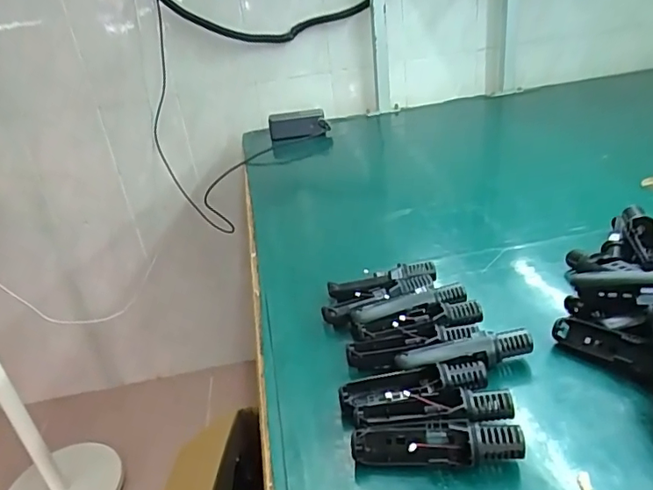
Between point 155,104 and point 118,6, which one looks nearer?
point 118,6

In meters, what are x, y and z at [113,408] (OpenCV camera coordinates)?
(-0.688, 0.529, 1.664)

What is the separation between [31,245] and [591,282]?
146.2cm

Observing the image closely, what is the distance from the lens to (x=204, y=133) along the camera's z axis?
129.8cm

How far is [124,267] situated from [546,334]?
4.292ft

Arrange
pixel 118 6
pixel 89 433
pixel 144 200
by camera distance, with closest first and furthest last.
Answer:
pixel 118 6 < pixel 144 200 < pixel 89 433

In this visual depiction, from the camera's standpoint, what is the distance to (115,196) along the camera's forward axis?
145.2 centimetres

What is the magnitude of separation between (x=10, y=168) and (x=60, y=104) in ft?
0.772

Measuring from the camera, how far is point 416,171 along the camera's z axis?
1.257 meters

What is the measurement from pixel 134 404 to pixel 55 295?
1.438ft

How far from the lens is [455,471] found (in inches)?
14.80

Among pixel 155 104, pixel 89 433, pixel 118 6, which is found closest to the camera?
pixel 118 6

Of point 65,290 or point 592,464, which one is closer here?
point 592,464

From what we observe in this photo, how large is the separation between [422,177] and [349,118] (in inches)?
9.01

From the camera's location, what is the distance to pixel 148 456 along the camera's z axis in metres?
1.650

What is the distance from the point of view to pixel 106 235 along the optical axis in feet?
4.862

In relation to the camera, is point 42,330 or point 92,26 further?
point 42,330

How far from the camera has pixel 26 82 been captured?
4.340 feet

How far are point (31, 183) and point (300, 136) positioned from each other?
0.814 m

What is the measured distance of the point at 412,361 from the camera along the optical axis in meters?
0.449

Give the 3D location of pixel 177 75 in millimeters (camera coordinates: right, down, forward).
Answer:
(-361, -410, 1250)

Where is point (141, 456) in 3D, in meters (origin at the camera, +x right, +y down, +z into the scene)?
(-0.592, 0.676, 1.650)

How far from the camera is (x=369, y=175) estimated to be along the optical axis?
4.154ft
